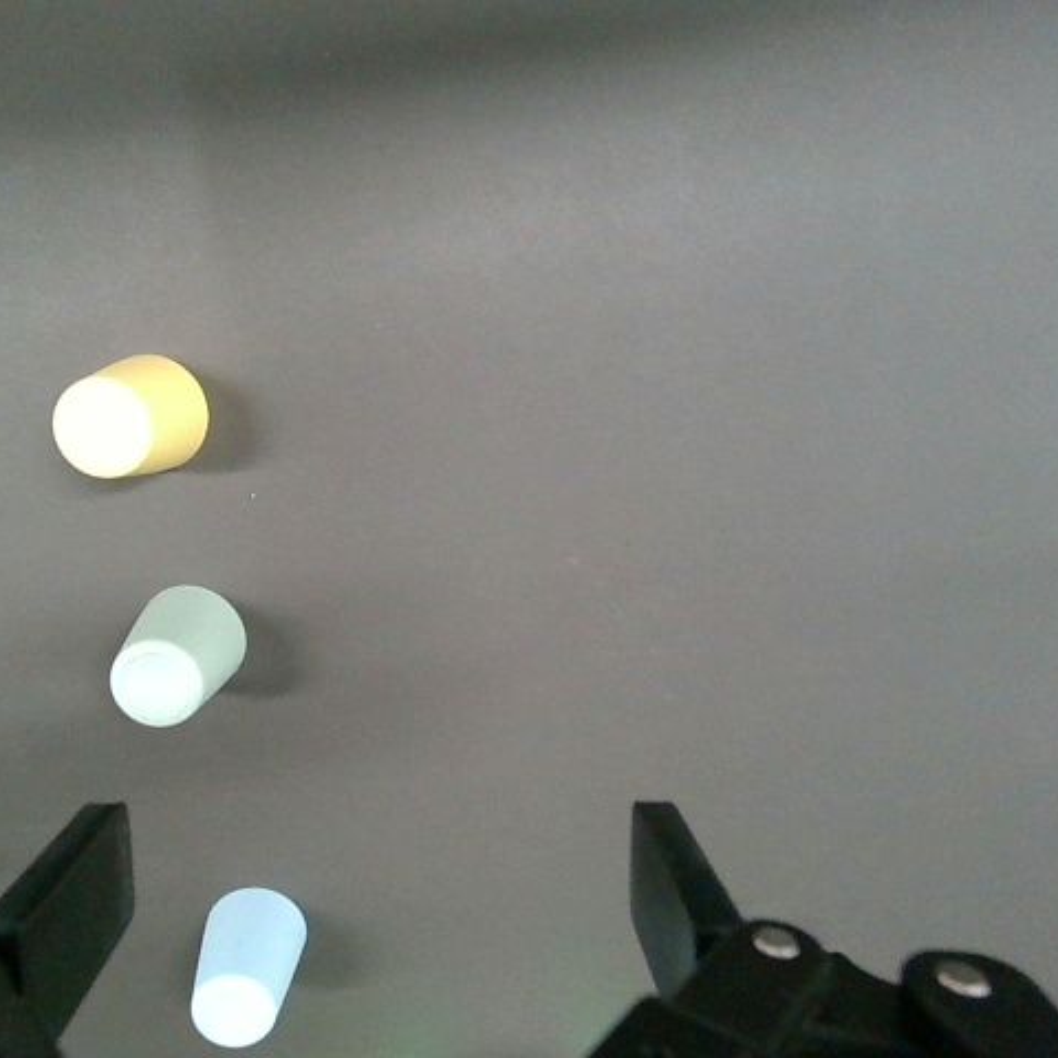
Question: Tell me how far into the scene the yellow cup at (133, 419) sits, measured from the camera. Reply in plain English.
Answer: The yellow cup at (133, 419) sits 18.7 inches from the camera.

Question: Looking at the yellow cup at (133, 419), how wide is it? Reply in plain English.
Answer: The yellow cup at (133, 419) is roughly 2.6 inches across.

